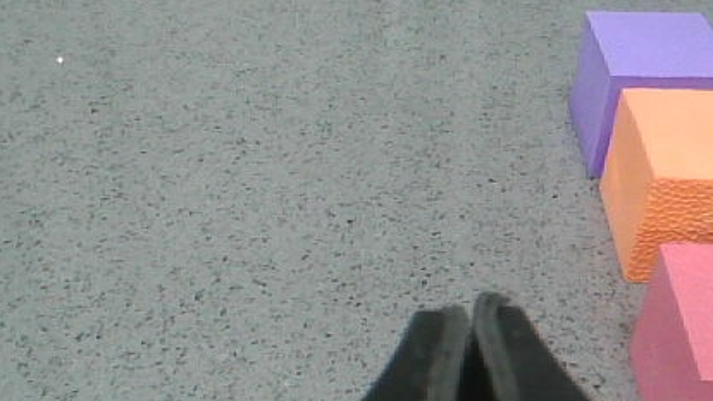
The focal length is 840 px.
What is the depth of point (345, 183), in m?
0.402
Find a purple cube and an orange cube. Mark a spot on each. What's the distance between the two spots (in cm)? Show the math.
Purple cube: at (662, 50), depth ≈ 40.1 cm
Orange cube: at (696, 171), depth ≈ 32.8 cm
Gap in the image plane ≈ 5.7 cm
Depth gap = 40.1 − 32.8 = 7.3 cm
Total distance = √(gap in the image plane² + depth gap²) = √(5.7² + 7.3²) = 9.3 cm
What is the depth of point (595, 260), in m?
0.371
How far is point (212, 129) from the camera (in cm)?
42.7
